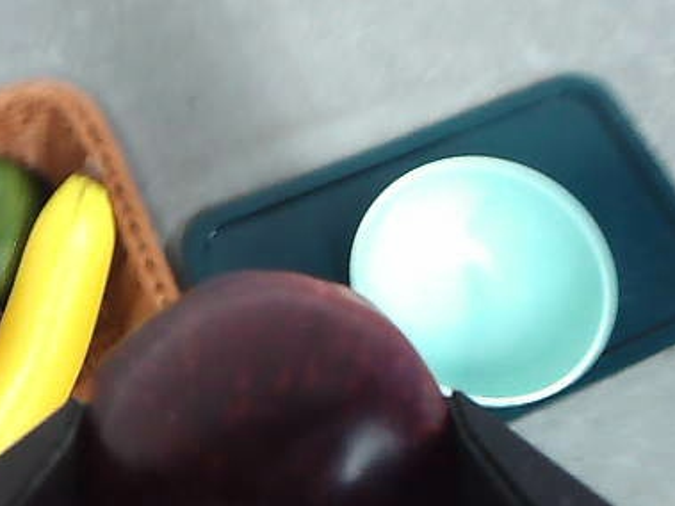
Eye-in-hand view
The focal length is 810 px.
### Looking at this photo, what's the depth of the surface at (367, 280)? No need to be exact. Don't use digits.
four hundred eight millimetres

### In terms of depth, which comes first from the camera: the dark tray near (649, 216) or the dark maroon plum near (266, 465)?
the dark maroon plum

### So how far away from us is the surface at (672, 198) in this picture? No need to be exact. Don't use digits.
four hundred sixty-nine millimetres

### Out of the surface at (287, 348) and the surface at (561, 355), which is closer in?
the surface at (287, 348)

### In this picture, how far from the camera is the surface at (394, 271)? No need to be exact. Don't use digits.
four hundred thirty millimetres

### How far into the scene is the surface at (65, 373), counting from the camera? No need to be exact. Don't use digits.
three hundred sixty millimetres

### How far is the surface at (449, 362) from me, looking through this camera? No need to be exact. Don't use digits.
four hundred thirteen millimetres

